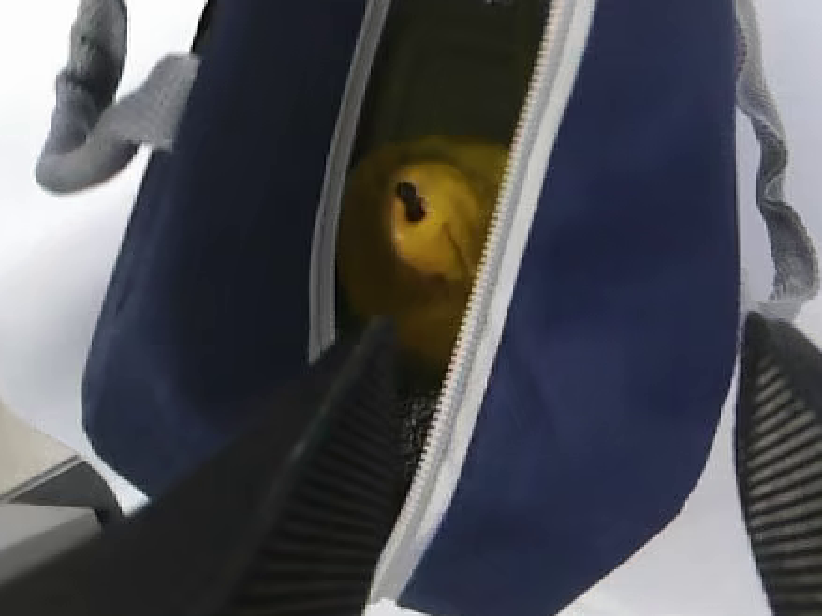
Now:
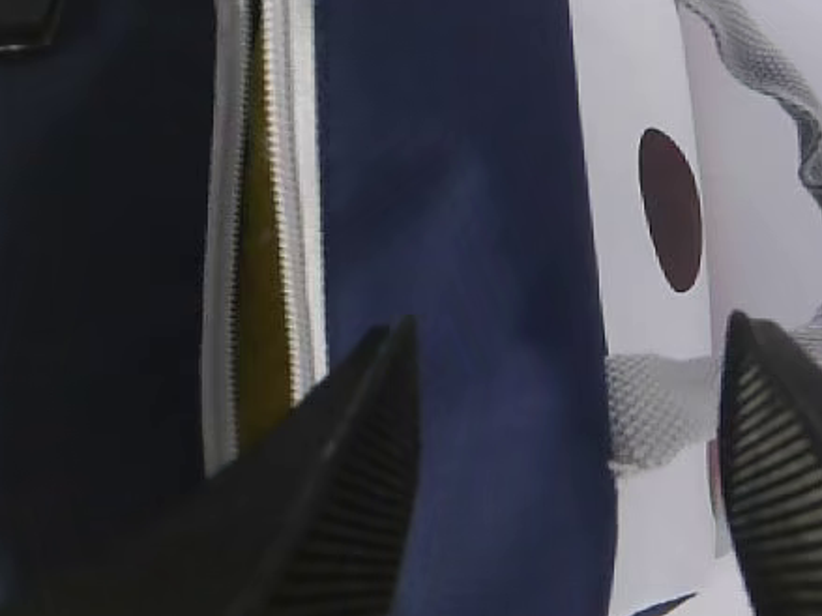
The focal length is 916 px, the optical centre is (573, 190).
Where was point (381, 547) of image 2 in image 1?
on the gripper
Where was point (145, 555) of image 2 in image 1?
on the gripper
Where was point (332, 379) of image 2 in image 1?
on the gripper
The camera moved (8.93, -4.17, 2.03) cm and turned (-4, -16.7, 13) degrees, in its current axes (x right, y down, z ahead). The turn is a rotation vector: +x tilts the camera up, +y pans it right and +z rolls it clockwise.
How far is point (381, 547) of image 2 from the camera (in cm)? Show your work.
In image 1: it moves with the camera, so can't triangulate
Depth: about 10.3 cm
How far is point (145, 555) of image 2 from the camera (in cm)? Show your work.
In image 1: it moves with the camera, so can't triangulate
Depth: about 7.0 cm
